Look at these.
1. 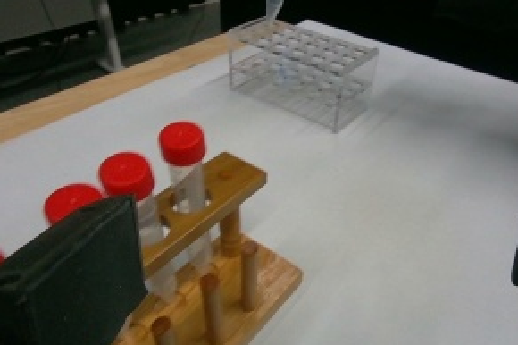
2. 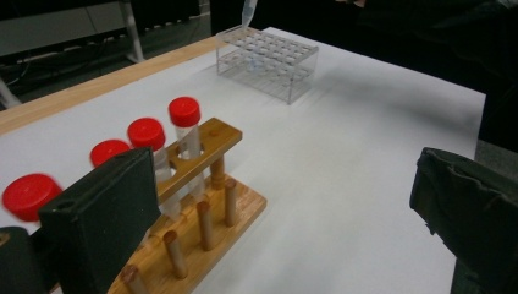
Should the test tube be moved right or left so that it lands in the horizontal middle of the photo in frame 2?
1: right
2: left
1: right
